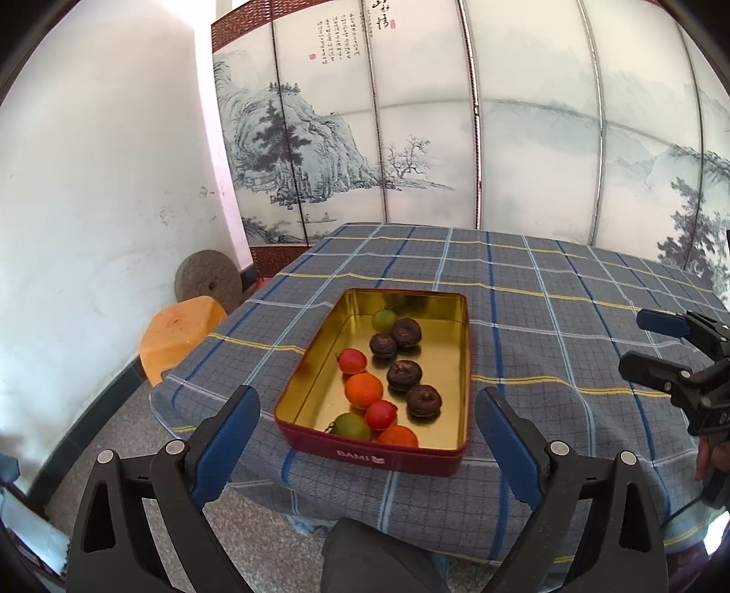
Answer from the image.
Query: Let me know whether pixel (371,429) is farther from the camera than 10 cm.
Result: Yes
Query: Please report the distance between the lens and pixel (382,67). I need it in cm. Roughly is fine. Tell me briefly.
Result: About 89 cm.
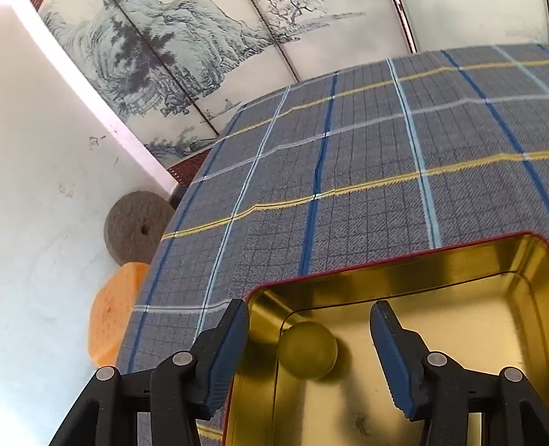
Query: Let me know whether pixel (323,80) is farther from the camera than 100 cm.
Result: No
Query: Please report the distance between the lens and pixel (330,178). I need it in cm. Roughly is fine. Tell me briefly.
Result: About 27 cm.
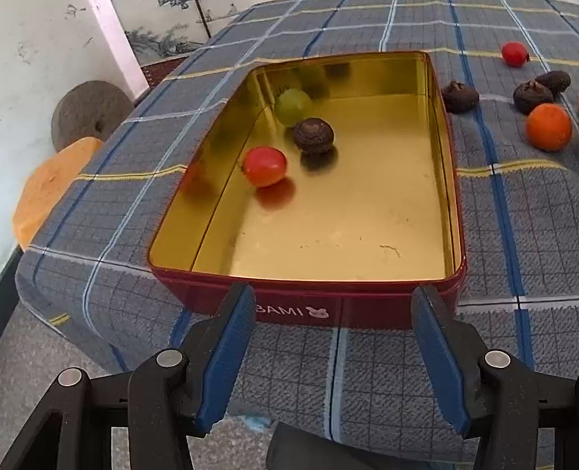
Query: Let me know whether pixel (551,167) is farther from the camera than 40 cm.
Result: No
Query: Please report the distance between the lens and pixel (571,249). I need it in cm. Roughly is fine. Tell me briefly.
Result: About 18 cm.
